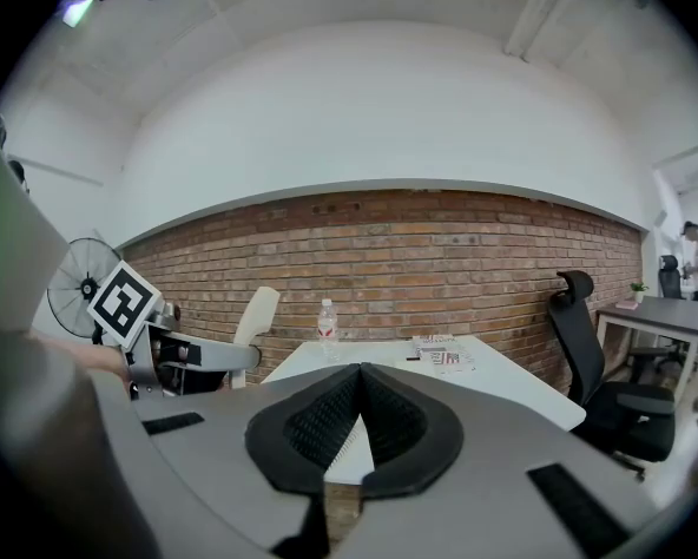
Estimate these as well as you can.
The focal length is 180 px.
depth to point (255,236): 87.0 centimetres.
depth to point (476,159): 56.7 centimetres.
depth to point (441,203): 72.8 centimetres.
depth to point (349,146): 63.8 centimetres.
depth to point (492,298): 70.2 centimetres.
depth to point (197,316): 95.5 centimetres.
